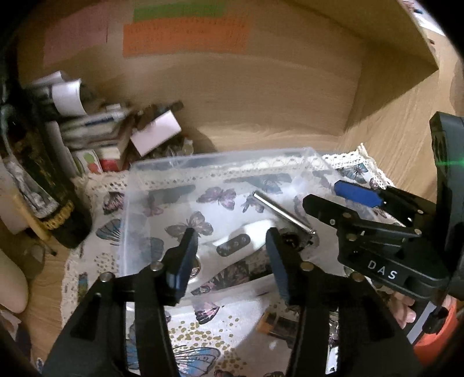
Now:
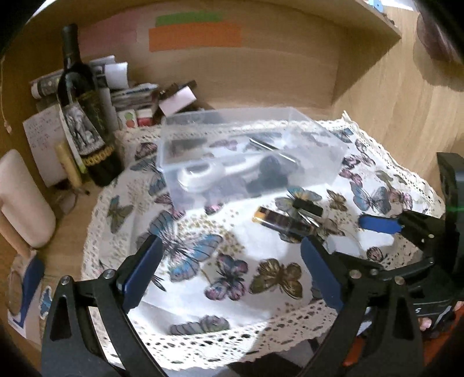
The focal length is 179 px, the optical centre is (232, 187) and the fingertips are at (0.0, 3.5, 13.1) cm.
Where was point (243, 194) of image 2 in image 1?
[245, 291]
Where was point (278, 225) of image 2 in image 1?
[289, 333]
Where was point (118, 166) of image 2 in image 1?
[82, 222]
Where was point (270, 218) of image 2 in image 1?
[279, 325]
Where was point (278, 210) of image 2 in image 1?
[289, 313]
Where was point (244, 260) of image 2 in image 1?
[246, 375]
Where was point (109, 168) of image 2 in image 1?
[72, 227]
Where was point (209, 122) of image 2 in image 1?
[198, 165]
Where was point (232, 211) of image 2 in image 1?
[231, 318]
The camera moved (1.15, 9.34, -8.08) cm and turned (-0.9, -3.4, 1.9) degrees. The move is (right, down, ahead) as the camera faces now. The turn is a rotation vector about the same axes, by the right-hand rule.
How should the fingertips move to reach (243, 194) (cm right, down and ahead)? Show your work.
Match in image 1: (245, 291)
Lens distortion: too large to triangulate
Depth: about 22.9 cm
Right of the camera = (x - centre x) * depth / focal length = (243 - 232) * 22.9 / 179 = 1.4 cm
Down from the camera = (y - centre y) * depth / focal length = (194 - 187) * 22.9 / 179 = 0.9 cm
From the fingertips = (right, down, depth) - fingertips = (1.4, 0.9, 22.9) - (0.0, 3.5, 13.1) = (1.4, -2.6, 9.8) cm
Would closing now pinch that exact spot? no
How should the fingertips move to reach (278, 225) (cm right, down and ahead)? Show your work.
Match in image 1: (289, 333)
Lens distortion: too large to triangulate
Depth: about 19.8 cm
Right of the camera: about 5.3 cm
Down from the camera: about 4.3 cm
From the fingertips = (right, down, depth) - fingertips = (5.3, 4.3, 19.8) - (0.0, 3.5, 13.1) = (5.3, 0.8, 6.7) cm
Would closing now pinch that exact spot? no
